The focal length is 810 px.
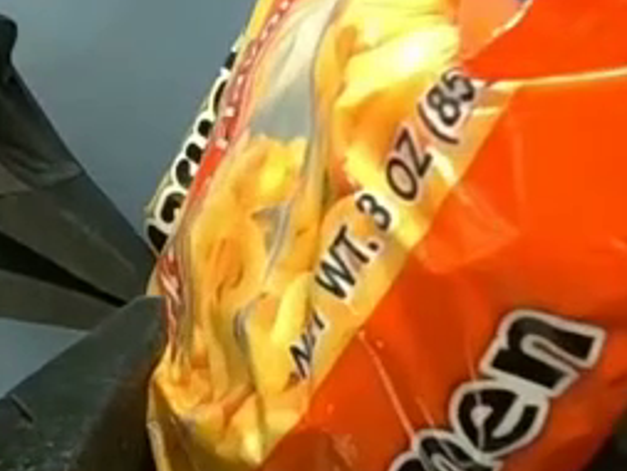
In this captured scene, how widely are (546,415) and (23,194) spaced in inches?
4.75

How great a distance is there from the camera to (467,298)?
0.208ft

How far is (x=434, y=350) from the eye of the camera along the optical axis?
0.066m

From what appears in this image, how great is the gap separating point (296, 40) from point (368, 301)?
0.132ft

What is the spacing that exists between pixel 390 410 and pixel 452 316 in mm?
11

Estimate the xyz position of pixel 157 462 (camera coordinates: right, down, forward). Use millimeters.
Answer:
(-18, 25, 91)

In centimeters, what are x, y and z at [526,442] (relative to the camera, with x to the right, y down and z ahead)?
(1.7, 1.7, 6.8)

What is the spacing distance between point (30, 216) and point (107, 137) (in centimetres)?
6.3

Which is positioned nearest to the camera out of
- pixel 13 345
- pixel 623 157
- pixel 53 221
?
pixel 623 157

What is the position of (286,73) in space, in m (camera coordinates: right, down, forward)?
(-0.003, -0.019, 0.095)

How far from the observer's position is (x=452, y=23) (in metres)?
0.077

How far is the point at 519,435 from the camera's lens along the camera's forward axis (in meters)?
0.068

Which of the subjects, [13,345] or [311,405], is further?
[13,345]

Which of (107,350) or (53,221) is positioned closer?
(107,350)

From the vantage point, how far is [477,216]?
62 millimetres

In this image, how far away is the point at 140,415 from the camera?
0.085 meters

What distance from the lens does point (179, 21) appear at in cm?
21.4

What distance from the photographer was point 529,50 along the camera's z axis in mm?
61

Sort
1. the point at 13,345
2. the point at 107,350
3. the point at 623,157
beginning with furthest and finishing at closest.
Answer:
the point at 13,345 → the point at 107,350 → the point at 623,157

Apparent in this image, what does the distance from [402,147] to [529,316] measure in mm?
17

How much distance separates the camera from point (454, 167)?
6.2 cm
